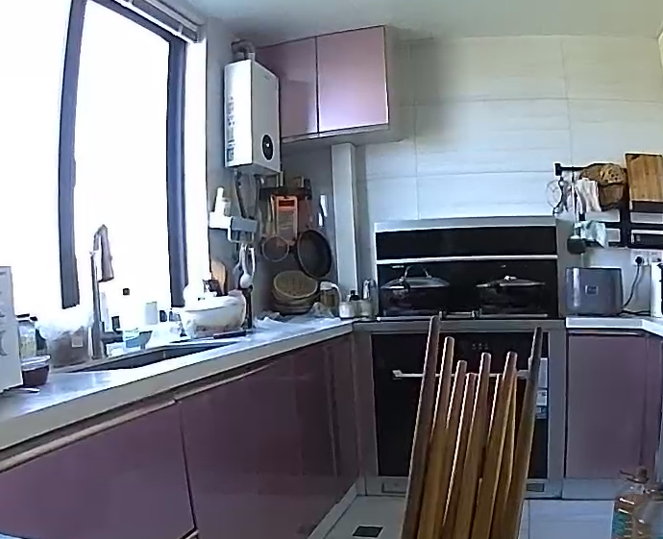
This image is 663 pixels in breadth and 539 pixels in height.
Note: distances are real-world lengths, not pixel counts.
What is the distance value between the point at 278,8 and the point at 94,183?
47.76 inches

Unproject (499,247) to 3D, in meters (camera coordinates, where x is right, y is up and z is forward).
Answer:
(0.794, 0.125, 2.775)

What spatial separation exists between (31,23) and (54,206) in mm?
653

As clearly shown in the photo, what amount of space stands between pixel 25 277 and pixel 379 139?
6.302ft

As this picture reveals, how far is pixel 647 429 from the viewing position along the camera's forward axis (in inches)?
83.79

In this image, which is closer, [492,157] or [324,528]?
[324,528]

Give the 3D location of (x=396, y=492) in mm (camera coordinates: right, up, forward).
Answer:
(283, -984, 2475)

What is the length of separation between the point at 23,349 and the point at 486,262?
1993 millimetres

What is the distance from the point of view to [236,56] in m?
2.802

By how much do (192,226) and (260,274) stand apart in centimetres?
47.4

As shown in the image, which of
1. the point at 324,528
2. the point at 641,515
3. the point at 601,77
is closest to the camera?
the point at 641,515

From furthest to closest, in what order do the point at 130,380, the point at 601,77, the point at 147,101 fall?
1. the point at 601,77
2. the point at 147,101
3. the point at 130,380

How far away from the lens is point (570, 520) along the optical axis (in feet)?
6.639

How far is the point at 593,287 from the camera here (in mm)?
2359

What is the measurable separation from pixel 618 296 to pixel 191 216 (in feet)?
6.171

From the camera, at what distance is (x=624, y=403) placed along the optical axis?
218.1 centimetres

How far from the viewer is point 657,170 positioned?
2.630 metres

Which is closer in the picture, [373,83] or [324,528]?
[324,528]

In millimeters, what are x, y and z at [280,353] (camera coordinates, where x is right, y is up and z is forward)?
(-157, -252, 1792)

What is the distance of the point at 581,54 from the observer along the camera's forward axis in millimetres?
2797

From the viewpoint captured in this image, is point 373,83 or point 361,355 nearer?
point 361,355

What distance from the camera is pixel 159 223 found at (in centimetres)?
248.7

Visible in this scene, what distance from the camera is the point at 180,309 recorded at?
2.326m
